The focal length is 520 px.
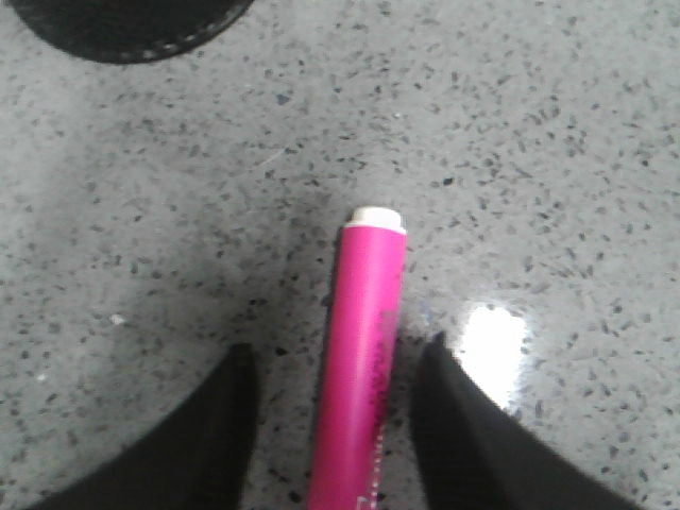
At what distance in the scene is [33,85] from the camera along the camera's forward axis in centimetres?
15.1

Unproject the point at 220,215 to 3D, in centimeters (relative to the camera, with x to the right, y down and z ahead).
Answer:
(-3.3, -0.5, 14.2)

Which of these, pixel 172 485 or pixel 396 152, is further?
pixel 396 152

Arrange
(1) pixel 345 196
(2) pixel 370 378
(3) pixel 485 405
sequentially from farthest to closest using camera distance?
(1) pixel 345 196
(2) pixel 370 378
(3) pixel 485 405

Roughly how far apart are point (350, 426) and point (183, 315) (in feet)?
0.171

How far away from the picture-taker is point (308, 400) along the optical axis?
13.2 centimetres

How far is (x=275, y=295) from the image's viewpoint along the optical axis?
0.449 ft

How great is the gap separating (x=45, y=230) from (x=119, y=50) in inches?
2.07

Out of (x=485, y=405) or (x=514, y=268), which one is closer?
(x=485, y=405)

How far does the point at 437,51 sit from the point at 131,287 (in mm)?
106

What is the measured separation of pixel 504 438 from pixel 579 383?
0.205 ft

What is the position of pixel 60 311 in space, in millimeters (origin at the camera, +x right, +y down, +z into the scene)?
(-73, 20, 138)

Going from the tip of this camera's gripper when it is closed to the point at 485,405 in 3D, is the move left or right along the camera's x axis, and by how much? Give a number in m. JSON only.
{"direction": "right", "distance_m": 0.025}

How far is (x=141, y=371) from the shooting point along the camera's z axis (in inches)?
5.28

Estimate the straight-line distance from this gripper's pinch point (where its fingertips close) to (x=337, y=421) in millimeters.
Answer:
9

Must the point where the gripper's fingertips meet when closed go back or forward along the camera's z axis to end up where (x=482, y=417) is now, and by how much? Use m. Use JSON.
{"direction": "back", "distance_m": 0.032}

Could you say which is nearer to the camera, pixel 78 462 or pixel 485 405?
pixel 485 405

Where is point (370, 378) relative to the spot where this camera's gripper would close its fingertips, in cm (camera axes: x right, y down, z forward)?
(0.7, 0.0, 0.3)

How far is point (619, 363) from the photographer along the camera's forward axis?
130 millimetres

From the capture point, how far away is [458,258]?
13.7 cm

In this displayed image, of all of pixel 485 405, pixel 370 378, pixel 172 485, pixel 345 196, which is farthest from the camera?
pixel 345 196

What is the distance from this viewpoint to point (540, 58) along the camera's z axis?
0.481ft

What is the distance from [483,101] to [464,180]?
0.023 m

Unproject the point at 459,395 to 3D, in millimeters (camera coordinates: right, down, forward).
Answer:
(20, 28, 91)

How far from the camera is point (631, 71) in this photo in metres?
0.145

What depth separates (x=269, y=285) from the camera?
0.451ft

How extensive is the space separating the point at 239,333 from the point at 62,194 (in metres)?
0.062
